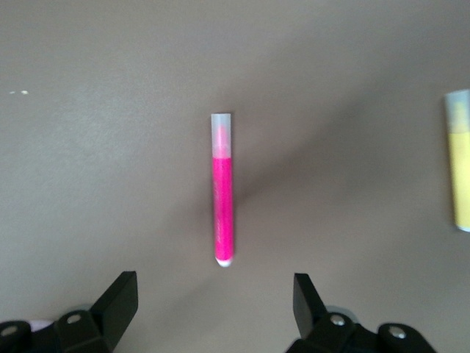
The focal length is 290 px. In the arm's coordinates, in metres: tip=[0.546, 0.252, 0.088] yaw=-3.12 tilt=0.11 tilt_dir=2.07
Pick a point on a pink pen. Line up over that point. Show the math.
Pink pen: at (221, 120)
Going straight down, the gripper lands at: (218, 225)
Offset right in the image ≈ 0.005 m
Offset up in the image ≈ 0.089 m
Image right, in the arm's axes = (cos(yaw), sin(yaw)) = (cos(-3.12), sin(-3.12)) = (-1.000, -0.022)
Image up, in the arm's axes = (-sin(yaw), cos(yaw)) = (0.022, -1.000)
Move = offset right × image right + offset up × image up = 0.005 × (-1.000, -0.022) + 0.089 × (0.022, -1.000) = (-0.003, -0.089) m
Target = tip + move = (0.546, 0.252) + (-0.003, -0.089) = (0.543, 0.163) m
Length of the move = √((-0.003)² + (-0.089)²) = 0.089 m
Lined up already (within 0.02 m)? 0.089 ≥ 0.02, so no
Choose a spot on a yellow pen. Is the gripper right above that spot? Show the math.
Yellow pen: at (457, 101)
Going straight down, the gripper lands at: (218, 225)
Offset right in the image ≈ 0.208 m
Offset up in the image ≈ 0.105 m
Image right, in the arm's axes = (cos(yaw), sin(yaw)) = (cos(-3.12), sin(-3.12)) = (-1.000, -0.022)
Image up, in the arm's axes = (-sin(yaw), cos(yaw)) = (0.022, -1.000)
Move = offset right × image right + offset up × image up = 0.208 × (-1.000, -0.022) + 0.105 × (0.022, -1.000) = (-0.206, -0.110) m
Target = tip + move = (0.546, 0.252) + (-0.206, -0.110) = (0.340, 0.142) m
Length of the move = √((-0.206)² + (-0.110)²) = 0.234 m
Lined up (within 0.02 m)? 0.234 ≥ 0.02, so no
